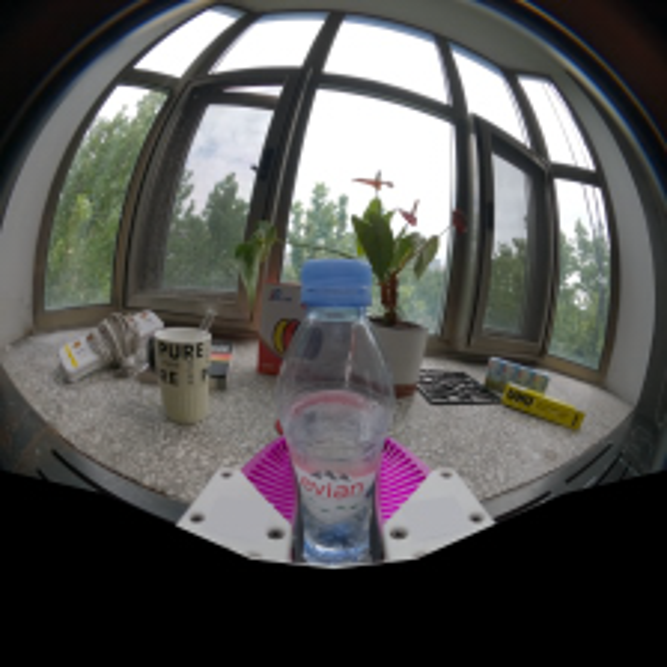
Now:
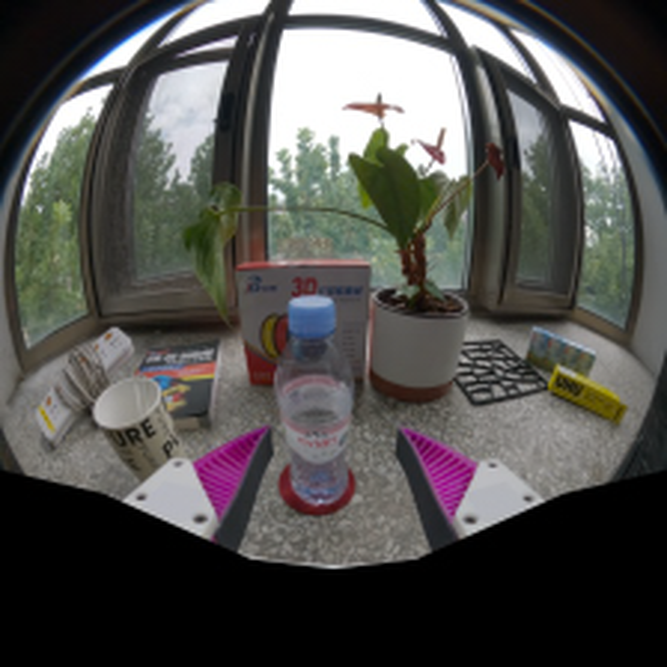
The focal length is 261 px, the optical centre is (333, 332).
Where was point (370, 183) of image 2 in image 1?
[363, 236]
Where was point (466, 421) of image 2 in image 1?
[422, 411]
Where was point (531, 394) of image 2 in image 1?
[484, 404]
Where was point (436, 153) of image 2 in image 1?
[410, 218]
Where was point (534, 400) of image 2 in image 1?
[486, 407]
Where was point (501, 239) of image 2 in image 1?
[471, 291]
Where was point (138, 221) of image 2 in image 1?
[176, 236]
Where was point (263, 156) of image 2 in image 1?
[288, 206]
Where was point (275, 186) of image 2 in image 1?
[293, 232]
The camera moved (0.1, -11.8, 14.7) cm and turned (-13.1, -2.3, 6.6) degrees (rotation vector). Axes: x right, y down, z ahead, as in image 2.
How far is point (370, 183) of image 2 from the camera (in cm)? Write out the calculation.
Match in image 1: (363, 236)
Lens distortion: too large to triangulate
Estimated depth: about 31.3 cm
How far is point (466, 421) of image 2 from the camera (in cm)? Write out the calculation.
Match in image 1: (422, 411)
Lens distortion: too large to triangulate
Estimated depth: about 35.6 cm
